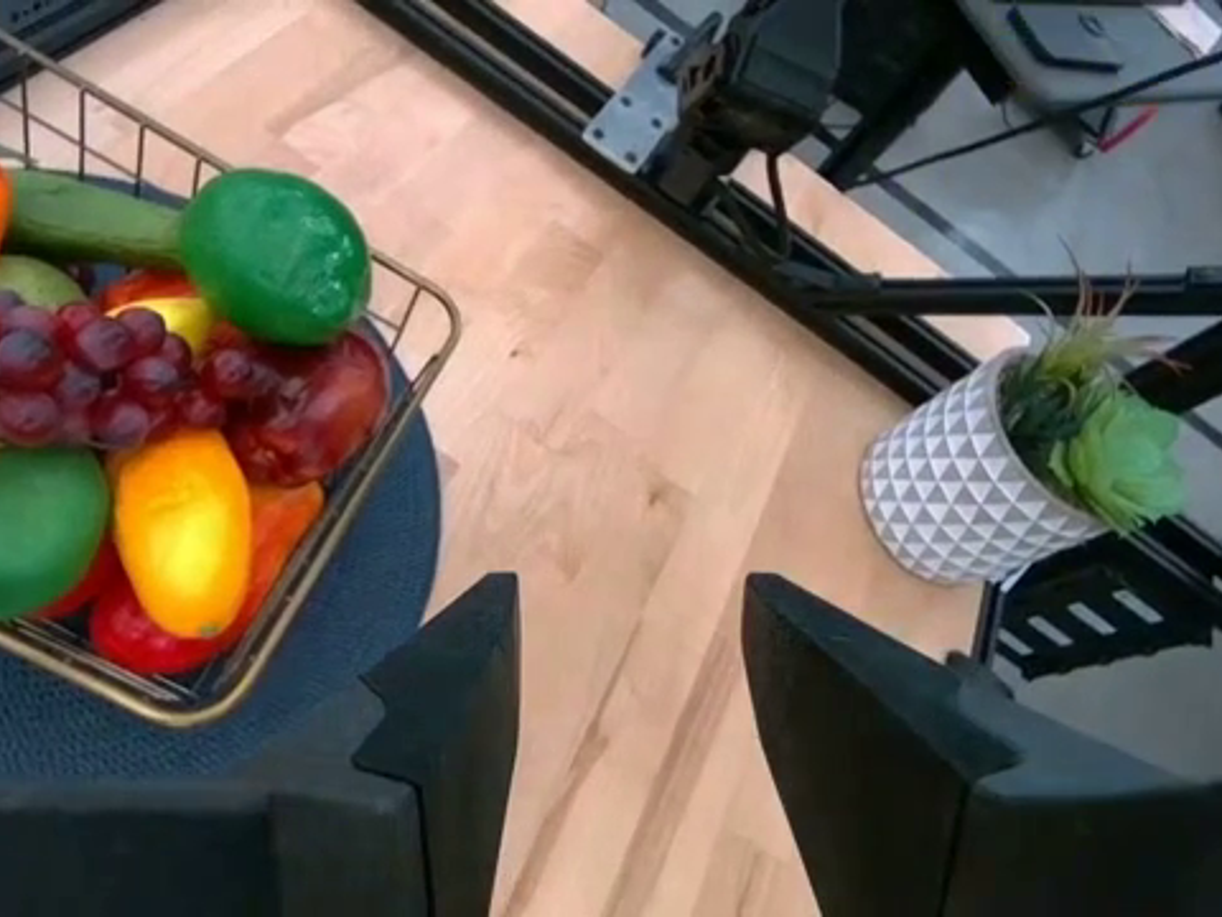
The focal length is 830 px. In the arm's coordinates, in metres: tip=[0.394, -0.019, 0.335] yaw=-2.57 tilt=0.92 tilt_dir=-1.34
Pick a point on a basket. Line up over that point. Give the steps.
Basket: at (380, 383)
Spot straight below the gripper: (284, 827)
Error right in the image ≈ 0.002 m
Error up in the image ≈ 0.183 m
Image right, in the arm's axes = (cos(yaw), sin(yaw)) = (cos(-2.57), sin(-2.57)) = (-0.841, -0.541)
Image up, in the arm's axes = (-sin(yaw), cos(yaw)) = (0.541, -0.841)
Move = error right * image right + error up * image up = 0.002 * (-0.841, -0.541) + 0.183 * (0.541, -0.841) = (0.097, -0.155) m
New position = tip + move = (0.394, -0.019) + (0.097, -0.155) = (0.491, -0.174) m
Distance to move = sqrt(0.097^2 + (-0.155)^2) = 0.183 m
Lined up before moving (within 0.02 m)? 0.183 >= 0.02, so no
